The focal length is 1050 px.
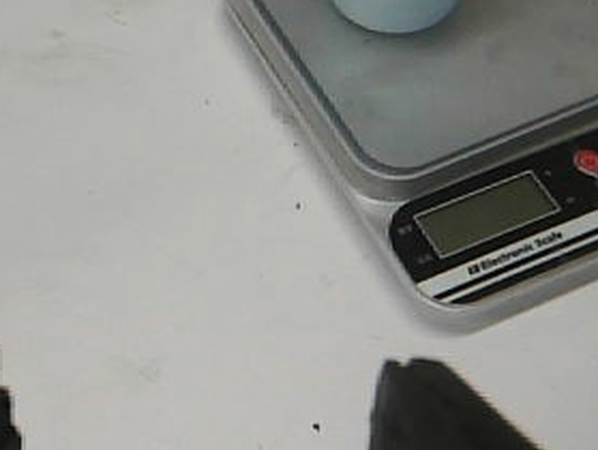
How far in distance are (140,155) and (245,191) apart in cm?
4.9

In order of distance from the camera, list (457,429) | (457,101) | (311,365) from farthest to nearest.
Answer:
(457,101)
(311,365)
(457,429)

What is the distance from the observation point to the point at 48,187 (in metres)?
0.437

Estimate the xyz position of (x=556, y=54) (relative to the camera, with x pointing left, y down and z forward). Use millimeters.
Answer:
(-106, -71, 445)

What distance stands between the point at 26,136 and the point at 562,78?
0.227 m

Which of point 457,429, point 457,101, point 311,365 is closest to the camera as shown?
point 457,429

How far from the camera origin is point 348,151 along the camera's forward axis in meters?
0.413

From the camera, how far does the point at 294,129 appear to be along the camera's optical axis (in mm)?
461

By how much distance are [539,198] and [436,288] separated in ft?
0.196

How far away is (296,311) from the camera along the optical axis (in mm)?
413

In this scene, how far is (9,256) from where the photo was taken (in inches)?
16.45

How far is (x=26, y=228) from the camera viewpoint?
1.395ft

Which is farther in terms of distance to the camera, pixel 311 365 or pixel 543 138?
pixel 543 138

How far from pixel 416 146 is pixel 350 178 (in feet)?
0.094

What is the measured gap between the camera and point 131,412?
1.265ft

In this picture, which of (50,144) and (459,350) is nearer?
(459,350)

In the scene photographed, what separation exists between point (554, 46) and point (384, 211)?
0.343ft

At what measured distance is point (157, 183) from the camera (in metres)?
0.442

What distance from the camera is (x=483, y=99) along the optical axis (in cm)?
43.0

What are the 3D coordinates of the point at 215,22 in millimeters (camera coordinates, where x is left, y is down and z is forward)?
(40, -96, 494)

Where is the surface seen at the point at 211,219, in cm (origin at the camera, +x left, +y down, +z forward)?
(3.6, -0.2, 43.4)

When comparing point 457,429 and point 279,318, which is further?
point 279,318

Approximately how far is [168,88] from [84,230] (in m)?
0.083
